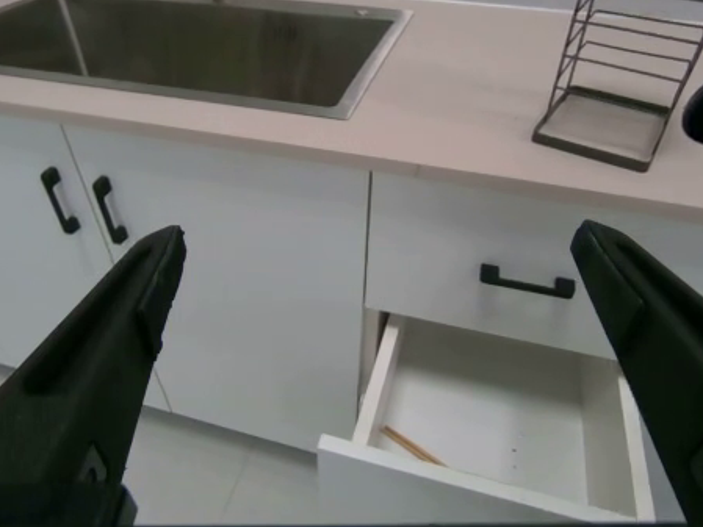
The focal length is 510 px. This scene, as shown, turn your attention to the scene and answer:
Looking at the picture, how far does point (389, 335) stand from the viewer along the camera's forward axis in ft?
2.283

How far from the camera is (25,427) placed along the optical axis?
0.072m

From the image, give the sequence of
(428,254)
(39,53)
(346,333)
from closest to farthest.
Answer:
(428,254)
(346,333)
(39,53)

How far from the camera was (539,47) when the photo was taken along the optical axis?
774 millimetres

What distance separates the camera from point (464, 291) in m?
0.625

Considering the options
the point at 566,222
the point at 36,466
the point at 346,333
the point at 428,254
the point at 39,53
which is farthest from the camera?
the point at 39,53

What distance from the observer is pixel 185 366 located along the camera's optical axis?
2.889 feet

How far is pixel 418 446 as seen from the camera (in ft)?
2.383

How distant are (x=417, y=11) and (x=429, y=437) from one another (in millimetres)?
708

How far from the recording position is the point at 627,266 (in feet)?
0.366

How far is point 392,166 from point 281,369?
43.0 cm

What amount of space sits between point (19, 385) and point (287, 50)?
928 millimetres

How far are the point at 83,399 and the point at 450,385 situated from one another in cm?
76.8

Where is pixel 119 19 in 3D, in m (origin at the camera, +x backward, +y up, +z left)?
(-0.955, 0.455, 0.433)

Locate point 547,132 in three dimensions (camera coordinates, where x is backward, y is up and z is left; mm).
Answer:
(-564, 143, -212)

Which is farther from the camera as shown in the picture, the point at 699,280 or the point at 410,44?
the point at 410,44

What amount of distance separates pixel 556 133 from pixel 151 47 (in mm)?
780

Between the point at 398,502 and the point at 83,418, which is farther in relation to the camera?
the point at 398,502

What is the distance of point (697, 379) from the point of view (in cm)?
8.6

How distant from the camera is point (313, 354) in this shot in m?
0.772

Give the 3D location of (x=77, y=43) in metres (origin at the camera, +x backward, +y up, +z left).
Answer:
(-1.002, 0.432, 0.538)

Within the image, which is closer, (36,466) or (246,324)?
(36,466)

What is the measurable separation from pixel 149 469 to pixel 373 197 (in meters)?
0.783
